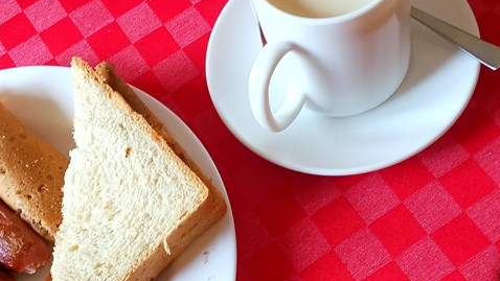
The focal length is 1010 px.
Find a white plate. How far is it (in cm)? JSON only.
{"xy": [362, 131], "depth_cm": 53.2}
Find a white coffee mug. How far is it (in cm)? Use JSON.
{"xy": [330, 4], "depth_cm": 50.1}
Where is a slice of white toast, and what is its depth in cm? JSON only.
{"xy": [118, 205], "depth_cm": 55.1}
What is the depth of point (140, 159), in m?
0.548
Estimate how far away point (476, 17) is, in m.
0.563
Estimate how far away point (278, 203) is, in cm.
54.5
